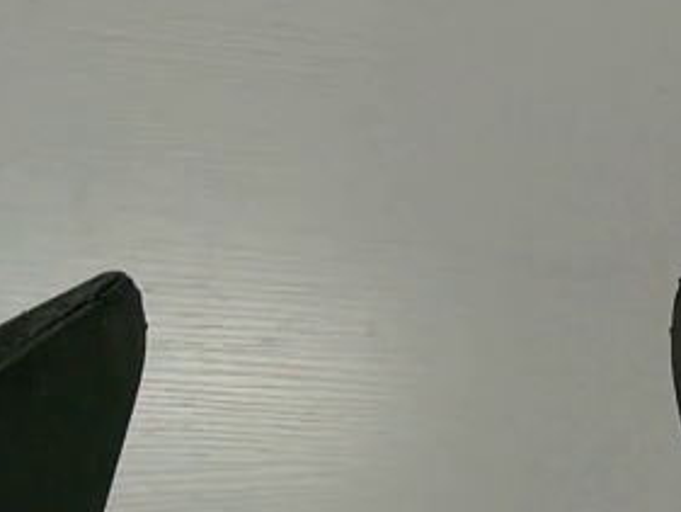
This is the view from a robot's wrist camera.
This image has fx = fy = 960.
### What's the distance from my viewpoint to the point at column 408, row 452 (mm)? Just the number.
388

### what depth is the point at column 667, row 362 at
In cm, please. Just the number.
43.3

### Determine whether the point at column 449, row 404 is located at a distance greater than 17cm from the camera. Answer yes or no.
Yes.

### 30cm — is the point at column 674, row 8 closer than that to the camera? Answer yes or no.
No.

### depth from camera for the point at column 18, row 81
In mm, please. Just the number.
390

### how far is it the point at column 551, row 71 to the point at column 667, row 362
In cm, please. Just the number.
15.2

